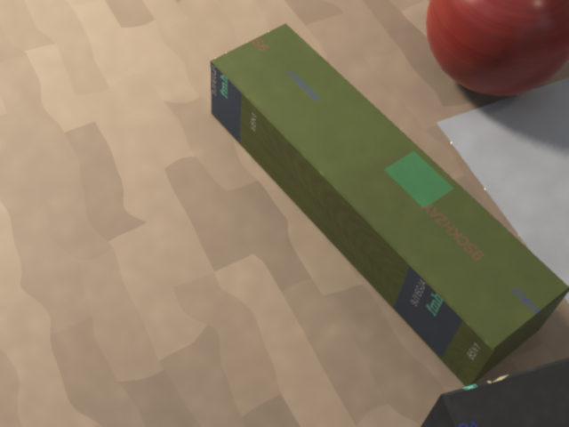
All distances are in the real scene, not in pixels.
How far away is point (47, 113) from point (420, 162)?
0.183 meters

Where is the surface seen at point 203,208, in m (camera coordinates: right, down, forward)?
(-0.037, -0.002, 0.357)

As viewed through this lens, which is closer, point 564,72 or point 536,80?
point 536,80

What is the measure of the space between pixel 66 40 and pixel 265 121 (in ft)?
0.444

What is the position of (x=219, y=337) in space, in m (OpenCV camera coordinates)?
(-0.027, 0.051, 0.322)

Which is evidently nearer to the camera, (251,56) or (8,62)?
(251,56)

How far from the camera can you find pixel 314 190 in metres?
0.339

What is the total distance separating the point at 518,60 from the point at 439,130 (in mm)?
52

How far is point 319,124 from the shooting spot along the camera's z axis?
34.0cm

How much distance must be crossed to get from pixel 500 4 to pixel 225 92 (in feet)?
0.429

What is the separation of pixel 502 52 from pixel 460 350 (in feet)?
0.466

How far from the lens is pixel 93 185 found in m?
0.361

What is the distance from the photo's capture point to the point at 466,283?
0.300 metres

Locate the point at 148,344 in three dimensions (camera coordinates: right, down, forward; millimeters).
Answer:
(-55, 53, 319)

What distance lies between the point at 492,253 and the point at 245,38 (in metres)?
0.187

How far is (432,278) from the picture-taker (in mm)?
300

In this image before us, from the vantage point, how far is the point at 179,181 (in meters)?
0.365

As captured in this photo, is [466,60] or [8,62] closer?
[466,60]

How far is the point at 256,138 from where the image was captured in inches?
14.16

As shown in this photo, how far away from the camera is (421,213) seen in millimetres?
317

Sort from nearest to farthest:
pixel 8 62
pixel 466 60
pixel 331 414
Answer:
pixel 331 414 → pixel 466 60 → pixel 8 62

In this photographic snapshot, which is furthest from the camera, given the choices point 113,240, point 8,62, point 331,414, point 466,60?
point 8,62

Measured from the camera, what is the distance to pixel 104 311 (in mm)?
326
